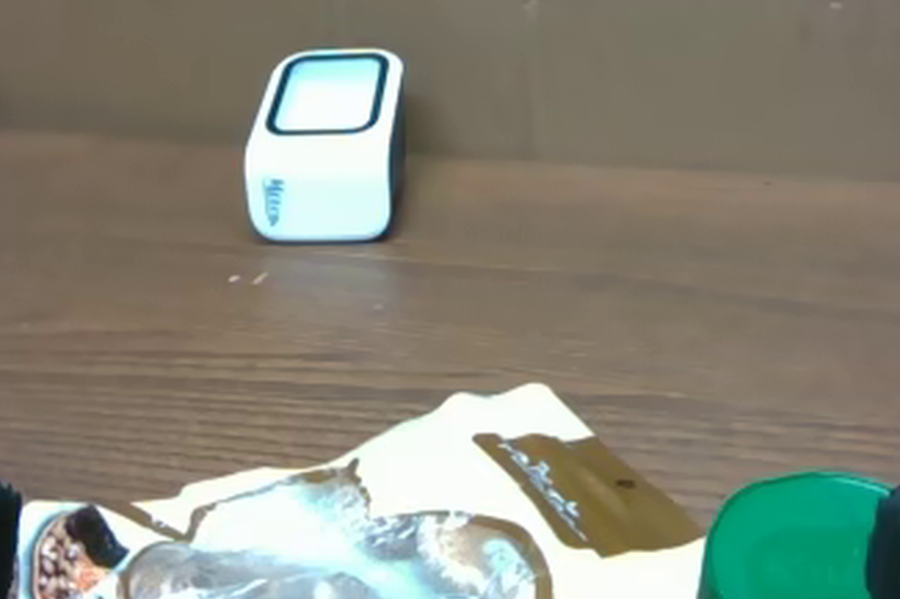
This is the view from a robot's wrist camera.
Relative to the gripper's fingertips, the green-lidded jar is positioned 8.4 centimetres right, 9.6 centimetres down and 7.6 centimetres forward.
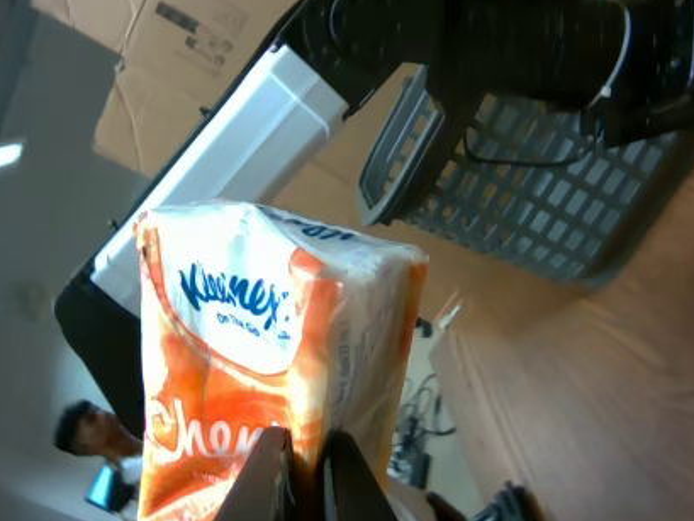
Relative to the gripper's fingertips, the pack at (270,360) is positioned 0.7 centimetres left, 1.7 centimetres up and 0.4 centimetres forward.
